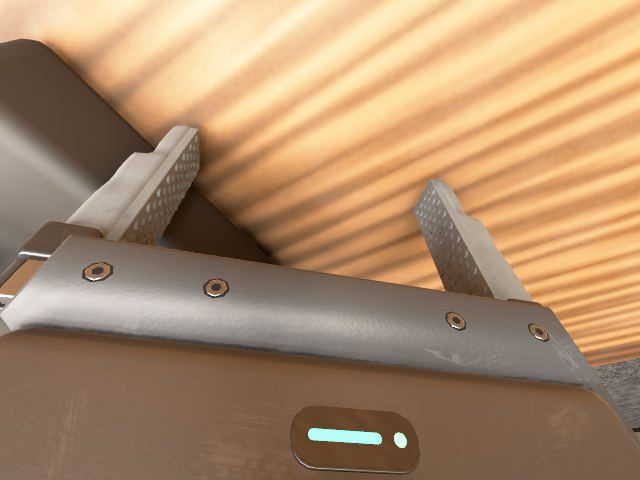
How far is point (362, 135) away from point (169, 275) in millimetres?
107

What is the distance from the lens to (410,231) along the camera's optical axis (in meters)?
0.175

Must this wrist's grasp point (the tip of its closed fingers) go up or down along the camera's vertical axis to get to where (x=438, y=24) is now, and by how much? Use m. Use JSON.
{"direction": "up", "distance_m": 0.045}

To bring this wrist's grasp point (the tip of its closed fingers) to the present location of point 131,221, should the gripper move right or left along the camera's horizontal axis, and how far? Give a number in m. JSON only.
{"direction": "left", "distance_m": 0.050}

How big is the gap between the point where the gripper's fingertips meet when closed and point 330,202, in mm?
20

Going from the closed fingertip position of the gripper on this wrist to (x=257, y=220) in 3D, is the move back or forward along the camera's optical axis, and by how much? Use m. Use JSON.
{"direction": "forward", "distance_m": 0.024}

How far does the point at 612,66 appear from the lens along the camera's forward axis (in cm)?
11.8

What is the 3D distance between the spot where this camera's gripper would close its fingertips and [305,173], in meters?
0.007

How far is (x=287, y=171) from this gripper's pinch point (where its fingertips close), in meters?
0.015

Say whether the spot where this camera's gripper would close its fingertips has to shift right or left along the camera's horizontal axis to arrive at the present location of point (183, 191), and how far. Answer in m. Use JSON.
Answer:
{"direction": "left", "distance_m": 0.054}

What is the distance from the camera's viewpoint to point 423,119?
13.4 centimetres

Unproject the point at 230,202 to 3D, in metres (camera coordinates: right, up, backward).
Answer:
(-0.048, 0.020, -0.166)

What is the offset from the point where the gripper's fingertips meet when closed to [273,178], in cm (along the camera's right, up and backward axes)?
(-2.2, -0.1, -0.6)

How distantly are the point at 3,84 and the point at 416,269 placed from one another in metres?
0.198

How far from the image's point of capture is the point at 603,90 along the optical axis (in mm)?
124

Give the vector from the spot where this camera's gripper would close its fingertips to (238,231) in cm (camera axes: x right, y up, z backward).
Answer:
(-4.3, -2.7, -2.1)

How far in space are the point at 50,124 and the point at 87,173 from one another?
18 millimetres

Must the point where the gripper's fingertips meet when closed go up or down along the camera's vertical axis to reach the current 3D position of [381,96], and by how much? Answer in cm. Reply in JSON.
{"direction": "up", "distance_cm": 2.7}

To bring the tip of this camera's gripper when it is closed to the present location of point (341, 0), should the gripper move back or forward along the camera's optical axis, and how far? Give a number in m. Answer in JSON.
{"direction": "back", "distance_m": 0.041}

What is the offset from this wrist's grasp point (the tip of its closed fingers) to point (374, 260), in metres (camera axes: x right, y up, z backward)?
(0.035, -0.044, -0.041)
